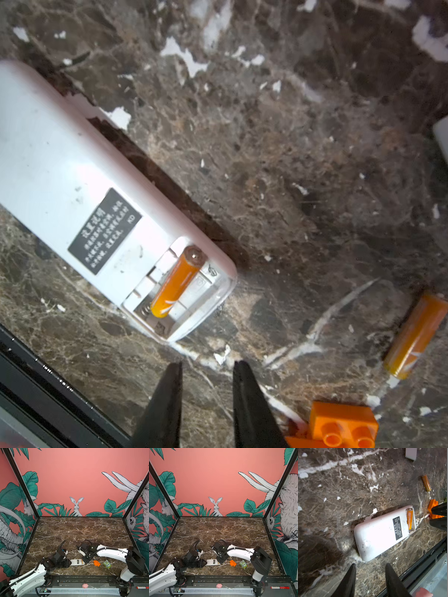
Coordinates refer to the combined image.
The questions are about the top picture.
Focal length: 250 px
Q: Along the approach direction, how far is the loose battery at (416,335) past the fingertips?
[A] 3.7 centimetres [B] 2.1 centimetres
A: [B] 2.1 centimetres
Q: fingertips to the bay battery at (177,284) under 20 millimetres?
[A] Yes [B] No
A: [B] No
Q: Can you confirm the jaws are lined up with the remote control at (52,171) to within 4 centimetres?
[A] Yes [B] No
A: [B] No
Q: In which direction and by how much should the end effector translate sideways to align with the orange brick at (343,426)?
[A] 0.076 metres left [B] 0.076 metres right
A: [B] 0.076 metres right
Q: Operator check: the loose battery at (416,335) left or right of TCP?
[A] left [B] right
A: [B] right
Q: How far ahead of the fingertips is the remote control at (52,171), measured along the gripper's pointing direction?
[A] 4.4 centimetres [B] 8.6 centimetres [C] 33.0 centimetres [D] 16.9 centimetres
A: [A] 4.4 centimetres
